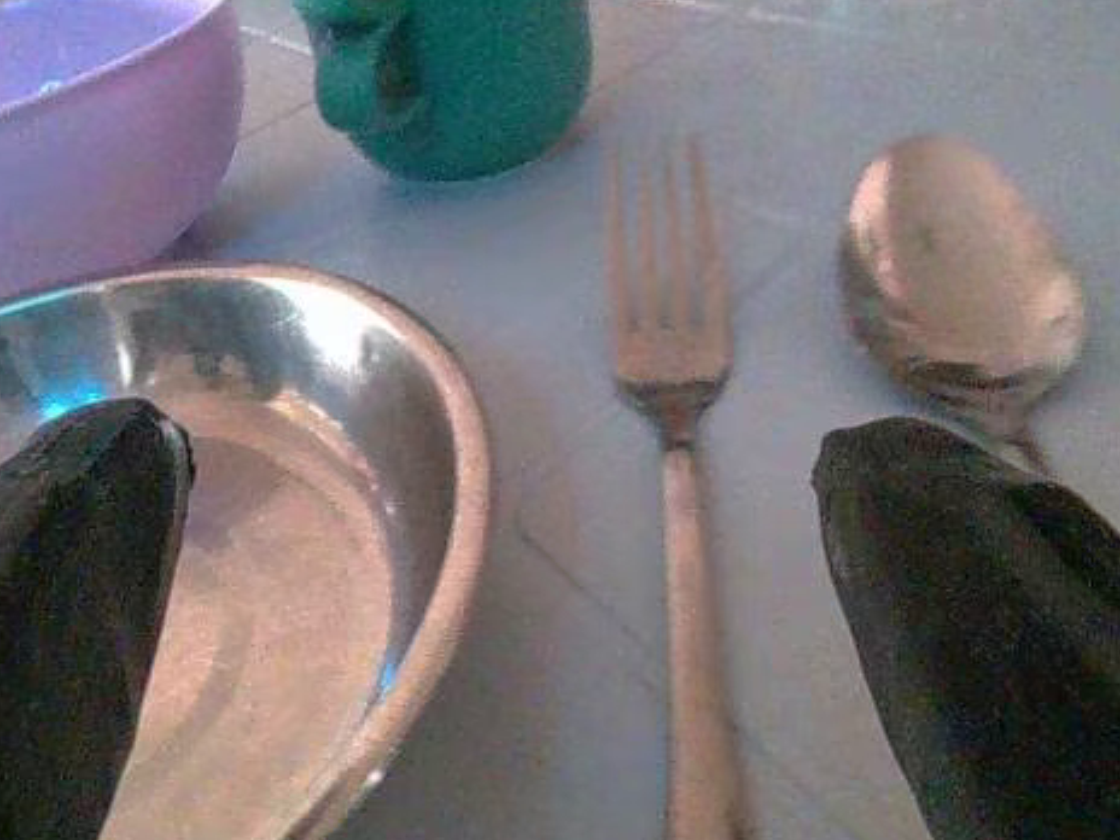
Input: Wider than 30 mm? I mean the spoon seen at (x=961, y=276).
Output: yes
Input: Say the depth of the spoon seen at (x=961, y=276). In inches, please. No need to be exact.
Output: approx. 7 in
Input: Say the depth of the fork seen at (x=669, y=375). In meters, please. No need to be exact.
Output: approx. 0.18 m
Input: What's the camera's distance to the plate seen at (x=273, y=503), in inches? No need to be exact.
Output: approx. 7 in
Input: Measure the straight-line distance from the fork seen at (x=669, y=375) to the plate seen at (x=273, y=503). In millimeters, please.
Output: approx. 76 mm
